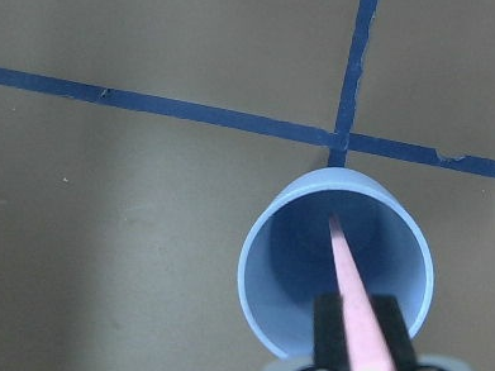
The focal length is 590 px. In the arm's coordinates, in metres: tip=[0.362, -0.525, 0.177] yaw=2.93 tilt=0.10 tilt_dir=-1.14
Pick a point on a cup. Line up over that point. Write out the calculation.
Cup: at (380, 220)
Where the gripper would land: (352, 218)
Offset right in the picture: about 0.015 m
Offset up in the picture: about 0.000 m
Picture right, in the arm's axes = (cos(yaw), sin(yaw)) = (cos(2.93), sin(2.93)) = (-0.978, 0.210)
Picture up, in the arm's axes = (-sin(yaw), cos(yaw)) = (-0.210, -0.978)
Move = offset right * picture right + offset up * picture up = 0.015 * (-0.978, 0.210) + 0.000 * (-0.210, -0.978) = (-0.015, 0.003) m
Goal = tip + move = (0.362, -0.525) + (-0.015, 0.003) = (0.347, -0.522) m
Length of the move = sqrt((-0.015)^2 + 0.003^2) = 0.015 m
Already lined up (within 0.02 m)? 0.015 < 0.02, so yes
